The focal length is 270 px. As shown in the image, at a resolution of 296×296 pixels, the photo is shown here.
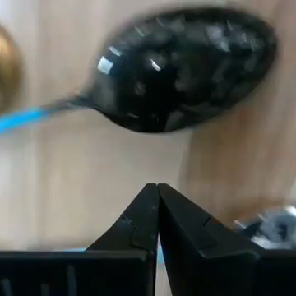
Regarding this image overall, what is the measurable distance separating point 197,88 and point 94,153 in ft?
0.188

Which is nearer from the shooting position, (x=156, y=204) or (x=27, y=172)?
(x=156, y=204)

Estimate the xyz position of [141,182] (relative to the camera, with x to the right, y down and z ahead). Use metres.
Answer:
(-0.003, 0.016, 0.126)

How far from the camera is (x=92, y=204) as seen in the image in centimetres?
13.6

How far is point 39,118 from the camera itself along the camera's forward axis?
0.407 feet

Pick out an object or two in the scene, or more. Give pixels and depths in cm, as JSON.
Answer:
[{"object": "teal-handled black spoon", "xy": [140, 78], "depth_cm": 9.7}]

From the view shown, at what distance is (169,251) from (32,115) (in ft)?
0.290

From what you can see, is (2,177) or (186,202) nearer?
(186,202)

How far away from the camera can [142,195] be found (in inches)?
3.62

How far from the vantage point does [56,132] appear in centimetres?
12.7

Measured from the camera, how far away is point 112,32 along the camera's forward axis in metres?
0.107

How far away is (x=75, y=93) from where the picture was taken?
0.390 feet

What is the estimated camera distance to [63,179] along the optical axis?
0.135m

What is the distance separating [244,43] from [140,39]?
0.116 ft

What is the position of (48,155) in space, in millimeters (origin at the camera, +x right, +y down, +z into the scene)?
(-51, 4, 132)

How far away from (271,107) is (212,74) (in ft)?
0.092

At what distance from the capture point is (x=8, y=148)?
136 mm

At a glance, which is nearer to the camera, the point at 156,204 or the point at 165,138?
the point at 156,204
